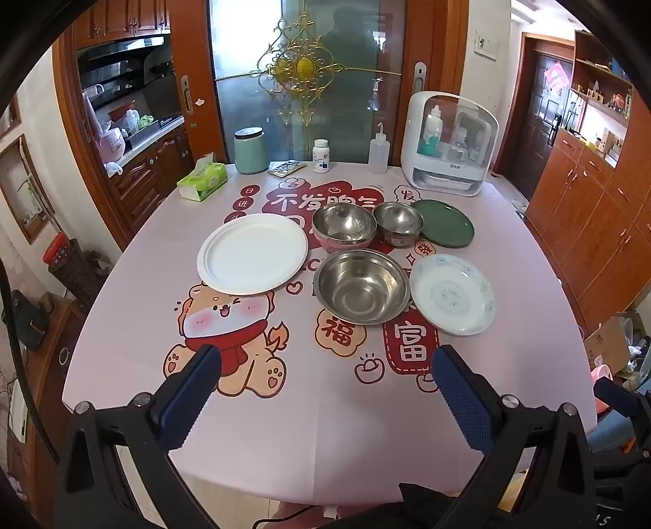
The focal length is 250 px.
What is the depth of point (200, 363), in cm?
8.9
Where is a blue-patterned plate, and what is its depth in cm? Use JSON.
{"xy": [453, 294], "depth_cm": 42.2}
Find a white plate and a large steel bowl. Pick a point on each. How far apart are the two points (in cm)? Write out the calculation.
White plate: at (252, 253), depth ≈ 49.7 cm
Large steel bowl: at (362, 287), depth ≈ 44.2 cm
Offset in the image plane ≈ 22.4 cm
Depth offset = 49.7 - 44.2 = 5.5 cm
Total distance = sqrt(offset in the image plane^2 + depth offset^2) = sqrt(22.4^2 + 5.5^2) = 23.1 cm
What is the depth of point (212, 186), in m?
0.657
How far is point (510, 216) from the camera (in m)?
0.616
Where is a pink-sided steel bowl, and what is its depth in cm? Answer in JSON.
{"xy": [344, 228], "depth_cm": 49.0}
